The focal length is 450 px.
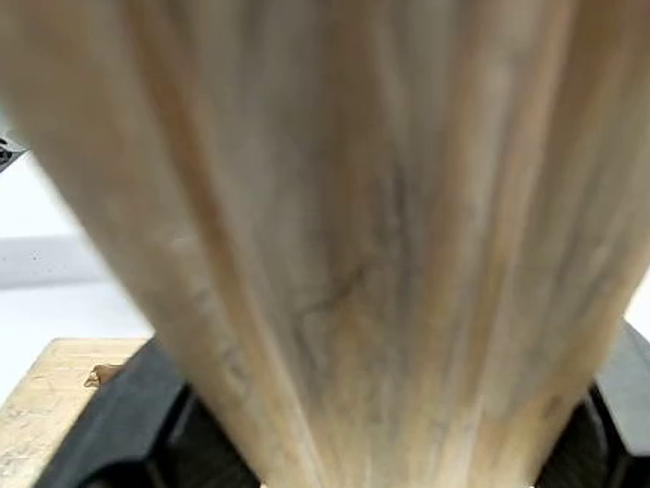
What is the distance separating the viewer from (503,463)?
6.3cm

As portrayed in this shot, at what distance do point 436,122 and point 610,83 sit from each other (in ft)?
0.049

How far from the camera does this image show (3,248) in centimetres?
40.5

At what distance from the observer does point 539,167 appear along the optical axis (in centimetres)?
4.0

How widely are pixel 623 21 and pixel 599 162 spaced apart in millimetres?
12

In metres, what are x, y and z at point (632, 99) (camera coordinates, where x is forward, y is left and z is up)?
(0.036, -0.026, 0.012)

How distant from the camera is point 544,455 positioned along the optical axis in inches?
2.50

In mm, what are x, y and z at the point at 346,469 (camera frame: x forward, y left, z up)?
(65, -3, -31)

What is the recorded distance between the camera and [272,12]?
0.036 metres

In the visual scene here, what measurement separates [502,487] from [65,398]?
0.726 ft

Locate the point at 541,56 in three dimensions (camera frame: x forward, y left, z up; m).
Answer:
(0.035, -0.018, 0.015)

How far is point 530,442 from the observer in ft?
0.200

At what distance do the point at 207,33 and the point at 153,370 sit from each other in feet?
0.152

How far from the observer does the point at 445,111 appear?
3.7cm

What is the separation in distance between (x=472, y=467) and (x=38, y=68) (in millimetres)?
67

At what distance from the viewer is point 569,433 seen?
0.195 ft

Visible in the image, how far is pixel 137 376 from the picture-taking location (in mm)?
66

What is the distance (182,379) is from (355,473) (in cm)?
2.7
